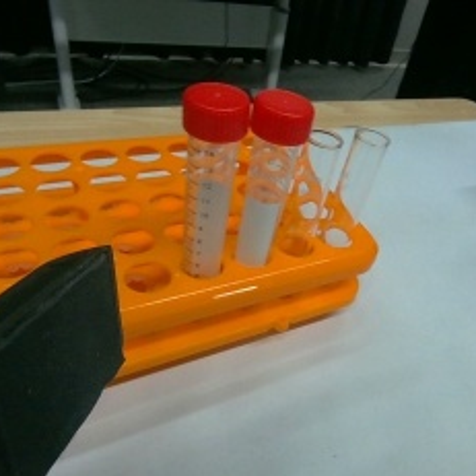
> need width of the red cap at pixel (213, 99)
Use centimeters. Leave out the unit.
1.9
